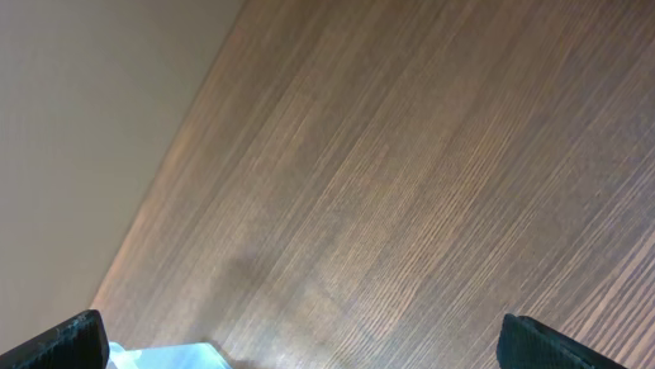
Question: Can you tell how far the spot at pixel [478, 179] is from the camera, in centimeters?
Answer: 38.5

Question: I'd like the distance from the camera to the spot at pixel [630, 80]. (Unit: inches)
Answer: 13.5

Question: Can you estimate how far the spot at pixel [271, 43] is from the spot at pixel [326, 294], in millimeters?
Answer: 315

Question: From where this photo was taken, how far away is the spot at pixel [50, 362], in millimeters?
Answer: 72

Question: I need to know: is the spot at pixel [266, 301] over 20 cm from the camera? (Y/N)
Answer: Y

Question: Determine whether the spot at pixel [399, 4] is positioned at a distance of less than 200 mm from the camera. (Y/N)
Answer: N

